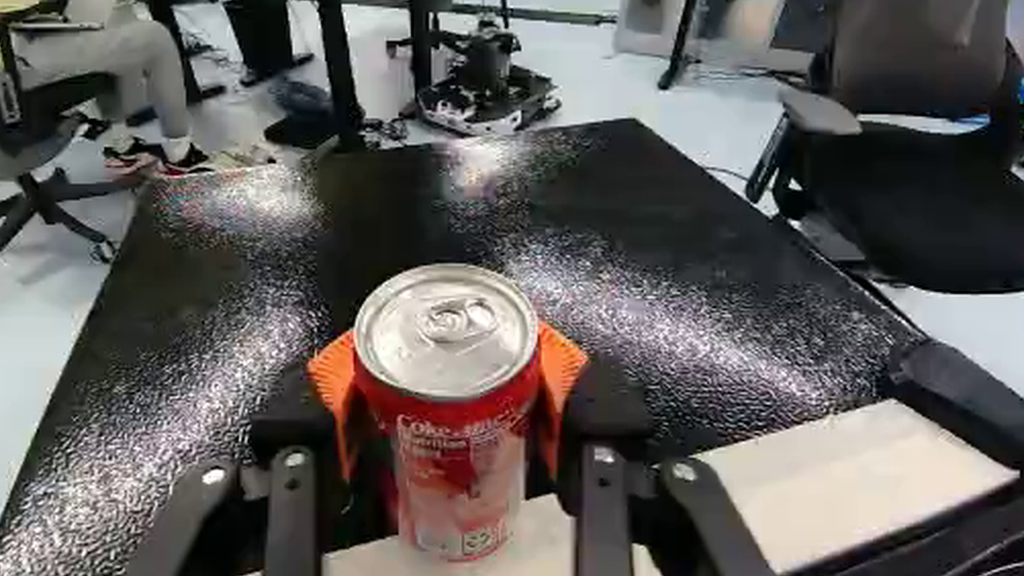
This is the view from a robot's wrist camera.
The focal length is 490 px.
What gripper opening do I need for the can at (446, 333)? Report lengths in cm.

4.3 centimeters

